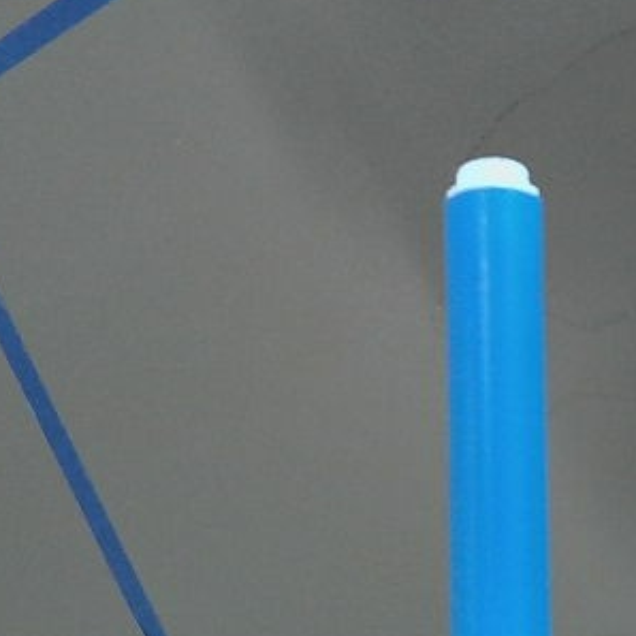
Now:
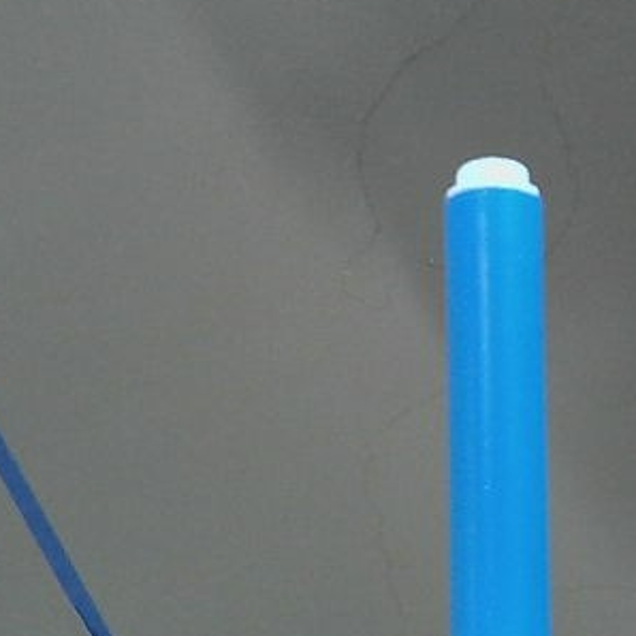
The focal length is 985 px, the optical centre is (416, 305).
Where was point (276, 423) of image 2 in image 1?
[357, 454]
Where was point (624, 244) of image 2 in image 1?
out of view
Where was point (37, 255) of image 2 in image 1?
[125, 279]
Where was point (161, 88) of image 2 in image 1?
[260, 122]
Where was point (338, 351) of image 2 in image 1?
[424, 386]
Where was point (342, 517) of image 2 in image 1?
[419, 550]
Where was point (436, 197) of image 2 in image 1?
hidden
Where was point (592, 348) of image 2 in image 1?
out of view
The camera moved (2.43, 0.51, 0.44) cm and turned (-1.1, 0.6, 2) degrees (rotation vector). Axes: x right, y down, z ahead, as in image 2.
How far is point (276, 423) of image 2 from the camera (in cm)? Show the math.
In image 1: (357, 454)
Lens distortion: small
With the camera's turn undone = (357, 454) rotated by (1.1, -0.6, -2) degrees = (352, 437)
Shift in x = 352 - 276 = 76 px
Pixels from centre = 352 - 416 = -64 px
Depth = (focal length · move right - pixels from centre · move ahead) / shift = (985 · 2.43 - (-64) · 0.44) / 76 = (2393.55 - (-28.16)) / 76 = 2421.71 / 76 = 31.9 cm
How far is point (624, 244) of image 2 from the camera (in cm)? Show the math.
In image 1: out of view, so can't triangulate
Estimated depth ≈ 27.1 cm
